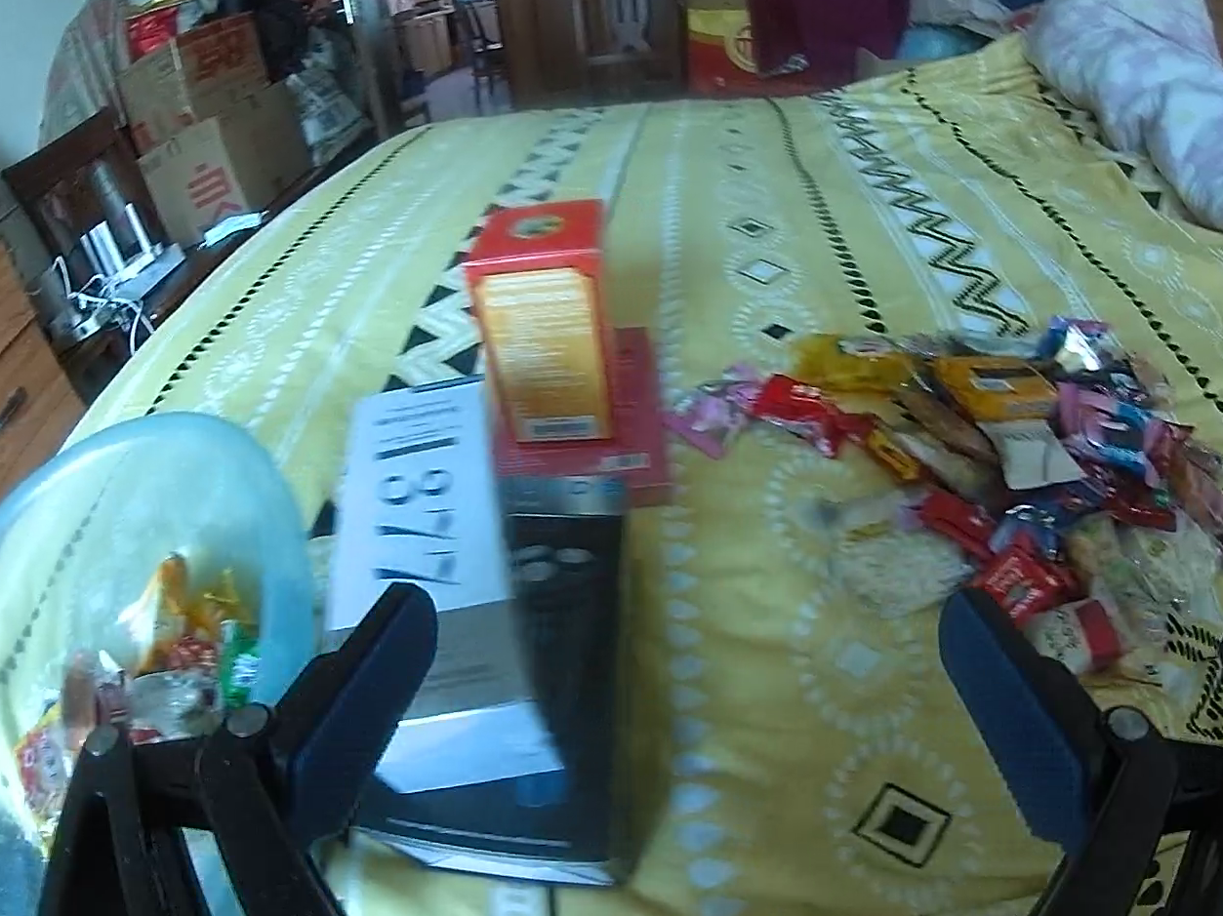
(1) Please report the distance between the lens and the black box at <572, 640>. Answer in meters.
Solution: 0.220 meters
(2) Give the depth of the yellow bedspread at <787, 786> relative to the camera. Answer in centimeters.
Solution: 23.0 centimeters
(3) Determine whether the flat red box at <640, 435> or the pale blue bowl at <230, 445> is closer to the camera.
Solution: the pale blue bowl
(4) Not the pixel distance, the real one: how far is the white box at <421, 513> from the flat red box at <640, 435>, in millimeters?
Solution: 215 millimeters
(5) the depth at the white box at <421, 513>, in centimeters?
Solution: 18.9 centimeters
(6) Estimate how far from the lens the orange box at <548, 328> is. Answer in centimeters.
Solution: 32.2 centimeters
